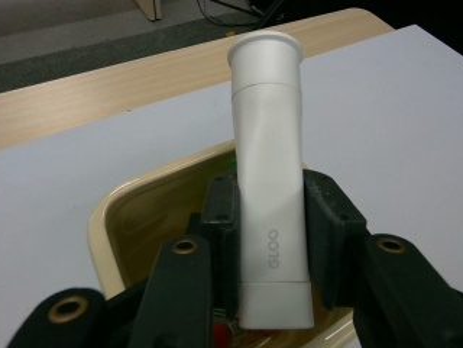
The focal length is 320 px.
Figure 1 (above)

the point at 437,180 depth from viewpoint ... 268 mm
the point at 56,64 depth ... 1327 mm
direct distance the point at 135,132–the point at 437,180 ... 269 mm
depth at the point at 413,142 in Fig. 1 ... 292 mm
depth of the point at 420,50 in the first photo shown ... 385 mm
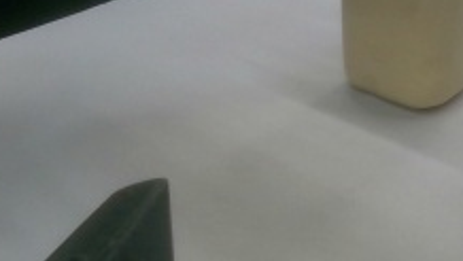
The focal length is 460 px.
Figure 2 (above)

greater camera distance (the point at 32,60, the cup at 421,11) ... The point at 32,60
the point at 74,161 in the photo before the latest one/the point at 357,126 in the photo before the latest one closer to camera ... The point at 74,161 in the photo before the latest one
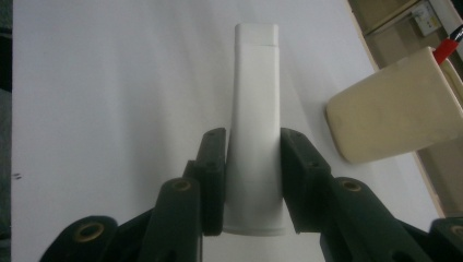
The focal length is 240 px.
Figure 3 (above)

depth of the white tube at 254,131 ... 81 mm
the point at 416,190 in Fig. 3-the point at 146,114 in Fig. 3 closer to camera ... The point at 146,114 in Fig. 3
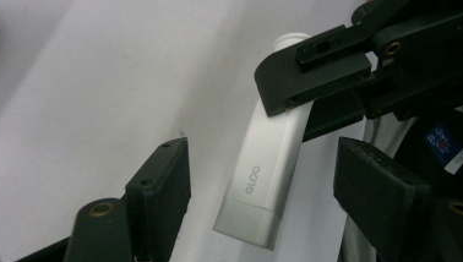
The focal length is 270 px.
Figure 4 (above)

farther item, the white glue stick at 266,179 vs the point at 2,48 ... The point at 2,48
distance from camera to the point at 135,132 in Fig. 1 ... 277 mm
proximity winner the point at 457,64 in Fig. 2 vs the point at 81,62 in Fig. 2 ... The point at 457,64 in Fig. 2
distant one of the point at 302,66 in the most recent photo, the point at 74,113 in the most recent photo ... The point at 74,113 in the most recent photo
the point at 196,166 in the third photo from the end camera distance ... 295 mm
